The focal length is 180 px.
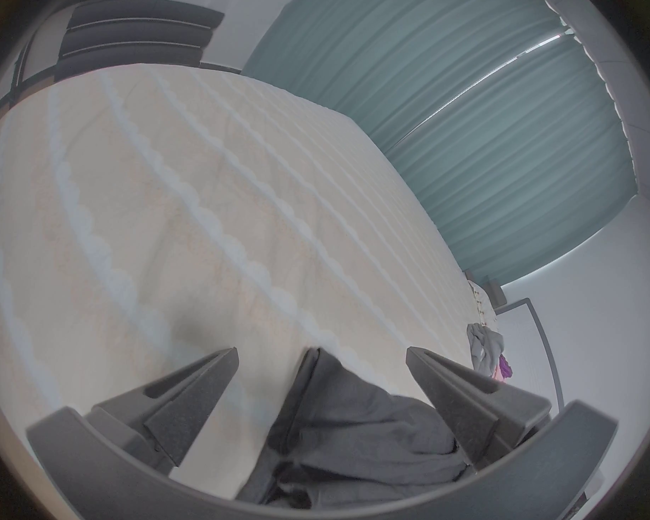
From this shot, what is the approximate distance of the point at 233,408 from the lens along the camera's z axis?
3.34 inches

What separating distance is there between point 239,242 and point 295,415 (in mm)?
136

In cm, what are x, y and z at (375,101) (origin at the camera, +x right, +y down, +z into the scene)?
(38.4, -119.5, 110.5)

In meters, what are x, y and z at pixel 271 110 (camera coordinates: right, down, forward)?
(-0.105, -0.296, 0.296)

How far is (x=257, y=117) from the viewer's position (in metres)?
0.25

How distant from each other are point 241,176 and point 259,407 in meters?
0.20

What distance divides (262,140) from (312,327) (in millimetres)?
252

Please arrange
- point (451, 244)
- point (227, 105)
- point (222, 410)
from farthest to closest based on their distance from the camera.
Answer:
point (451, 244)
point (227, 105)
point (222, 410)

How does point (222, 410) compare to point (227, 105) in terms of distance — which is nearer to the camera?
point (222, 410)

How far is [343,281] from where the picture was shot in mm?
207

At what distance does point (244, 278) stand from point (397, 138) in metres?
1.55

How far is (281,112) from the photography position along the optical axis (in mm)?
326

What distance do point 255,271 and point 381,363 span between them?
170 millimetres

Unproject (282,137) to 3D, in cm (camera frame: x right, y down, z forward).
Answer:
(-7.0, -20.4, 26.8)

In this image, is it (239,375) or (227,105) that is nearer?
(239,375)

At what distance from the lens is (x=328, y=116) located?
1.973ft

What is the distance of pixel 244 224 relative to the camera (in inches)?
5.91

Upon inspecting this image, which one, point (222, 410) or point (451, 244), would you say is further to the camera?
point (451, 244)

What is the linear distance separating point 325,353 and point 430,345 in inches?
10.16

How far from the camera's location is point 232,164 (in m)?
0.17

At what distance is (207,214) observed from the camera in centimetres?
12.9

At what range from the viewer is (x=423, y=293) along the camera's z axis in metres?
0.37

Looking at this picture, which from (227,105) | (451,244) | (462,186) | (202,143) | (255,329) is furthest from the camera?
(451,244)
